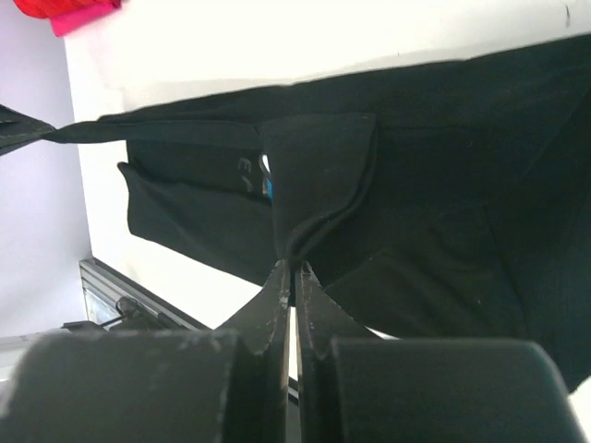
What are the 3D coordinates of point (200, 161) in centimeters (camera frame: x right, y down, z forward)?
(-12.9, -8.8, 49.8)

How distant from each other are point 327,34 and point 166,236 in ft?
1.314

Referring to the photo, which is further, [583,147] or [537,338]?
[537,338]

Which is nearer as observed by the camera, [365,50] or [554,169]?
[554,169]

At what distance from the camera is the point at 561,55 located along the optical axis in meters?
0.239

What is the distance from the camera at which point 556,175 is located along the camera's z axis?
0.844ft

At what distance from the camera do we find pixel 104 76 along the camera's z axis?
62.0cm

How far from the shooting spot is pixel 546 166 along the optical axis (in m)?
0.260

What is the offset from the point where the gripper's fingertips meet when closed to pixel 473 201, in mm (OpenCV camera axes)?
(150, -38, 146)

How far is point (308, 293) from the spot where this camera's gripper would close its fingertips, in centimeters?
4.3

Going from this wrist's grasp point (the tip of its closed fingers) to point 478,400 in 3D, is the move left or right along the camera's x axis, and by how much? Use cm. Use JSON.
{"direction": "right", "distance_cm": 1.7}

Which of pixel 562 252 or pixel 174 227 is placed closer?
pixel 562 252

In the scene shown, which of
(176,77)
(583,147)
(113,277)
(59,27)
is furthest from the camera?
(113,277)

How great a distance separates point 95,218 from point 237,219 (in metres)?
0.468

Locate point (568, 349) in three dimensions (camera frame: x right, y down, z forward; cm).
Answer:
(21.0, 9.5, 27.1)

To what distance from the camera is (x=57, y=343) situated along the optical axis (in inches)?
1.33

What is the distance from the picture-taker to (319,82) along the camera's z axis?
1.184 ft

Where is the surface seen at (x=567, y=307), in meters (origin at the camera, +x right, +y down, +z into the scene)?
(0.208, 0.062, 0.269)

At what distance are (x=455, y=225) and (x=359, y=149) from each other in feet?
0.349

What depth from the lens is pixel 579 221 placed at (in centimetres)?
25.4

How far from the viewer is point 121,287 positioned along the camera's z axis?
30.01 inches

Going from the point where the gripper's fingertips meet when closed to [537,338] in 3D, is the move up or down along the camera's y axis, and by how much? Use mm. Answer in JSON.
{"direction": "down", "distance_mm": 73}

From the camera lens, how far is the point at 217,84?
0.457m

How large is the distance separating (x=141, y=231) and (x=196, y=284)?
15.0 cm

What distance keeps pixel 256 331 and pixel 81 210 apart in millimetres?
950

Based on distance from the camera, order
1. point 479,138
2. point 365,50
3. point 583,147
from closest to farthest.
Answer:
1. point 583,147
2. point 479,138
3. point 365,50

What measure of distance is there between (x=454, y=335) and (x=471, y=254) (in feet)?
0.261
